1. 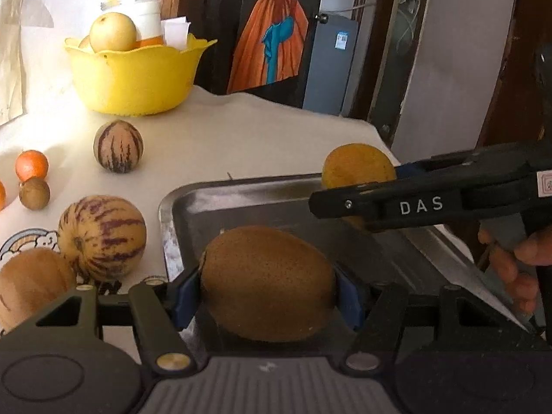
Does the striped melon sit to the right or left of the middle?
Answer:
Left
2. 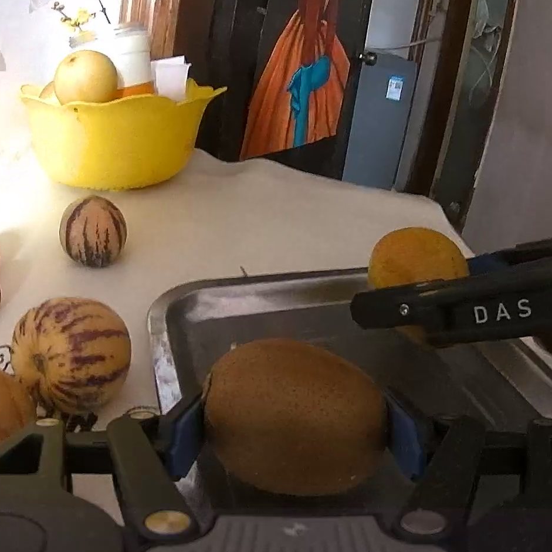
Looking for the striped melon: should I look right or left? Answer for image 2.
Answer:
Left
